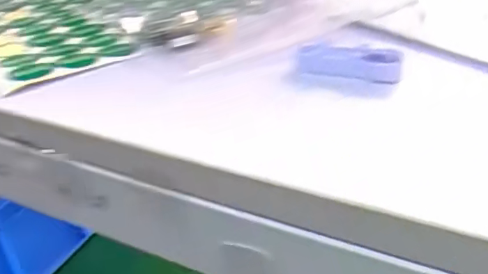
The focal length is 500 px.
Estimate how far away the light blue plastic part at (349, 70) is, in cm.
22.4
